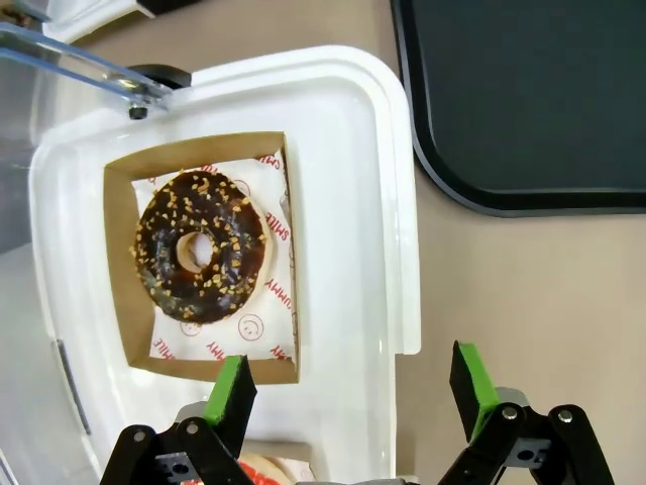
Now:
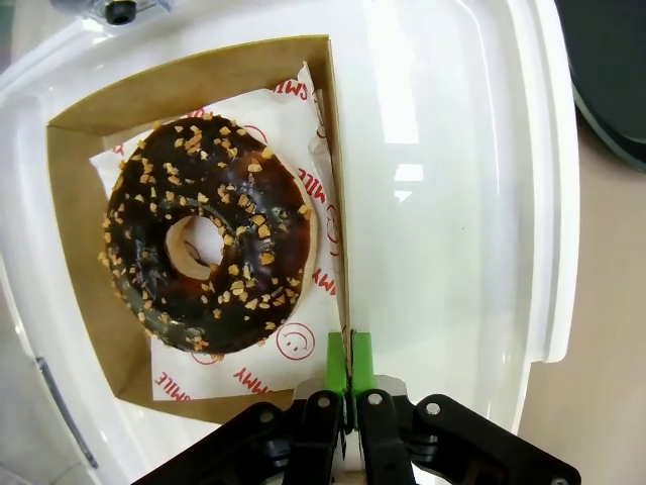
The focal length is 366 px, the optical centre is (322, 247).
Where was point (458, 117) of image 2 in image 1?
[342, 184]
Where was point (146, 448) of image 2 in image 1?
[131, 416]
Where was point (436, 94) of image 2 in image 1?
[328, 169]
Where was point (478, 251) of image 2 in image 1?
[356, 272]
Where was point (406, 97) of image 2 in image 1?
[308, 171]
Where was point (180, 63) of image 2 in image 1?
[172, 149]
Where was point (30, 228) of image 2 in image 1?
[64, 242]
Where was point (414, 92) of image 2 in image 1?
[314, 168]
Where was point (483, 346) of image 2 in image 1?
[366, 341]
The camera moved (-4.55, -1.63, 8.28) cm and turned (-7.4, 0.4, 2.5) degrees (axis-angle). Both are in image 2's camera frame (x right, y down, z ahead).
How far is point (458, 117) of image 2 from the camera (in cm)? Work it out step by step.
Same point in image 1: (342, 184)
Lens distortion: too large to triangulate
Depth ~ 13.1 cm
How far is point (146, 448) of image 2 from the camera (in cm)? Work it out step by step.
Same point in image 1: (131, 416)
Lens distortion: too large to triangulate
Depth ~ 20.7 cm
